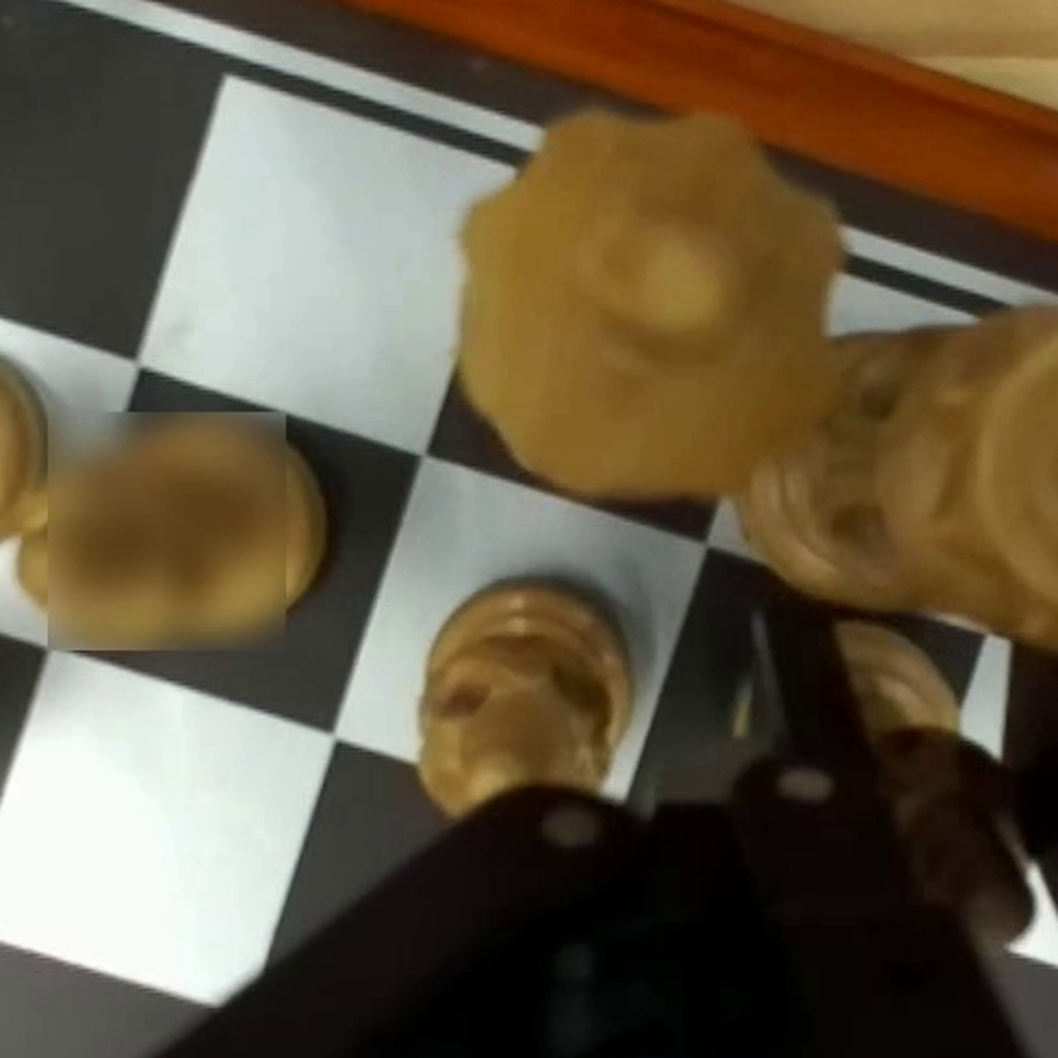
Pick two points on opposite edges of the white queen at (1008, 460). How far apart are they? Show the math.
Physical size ≈ 2.6 cm
Opposite edges: (984, 317), (1042, 650)
Size in pixels = √((1042 - 984)² + (650 - 317)²) = 338 px
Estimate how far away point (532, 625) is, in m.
0.20
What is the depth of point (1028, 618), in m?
0.12
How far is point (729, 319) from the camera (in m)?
0.09
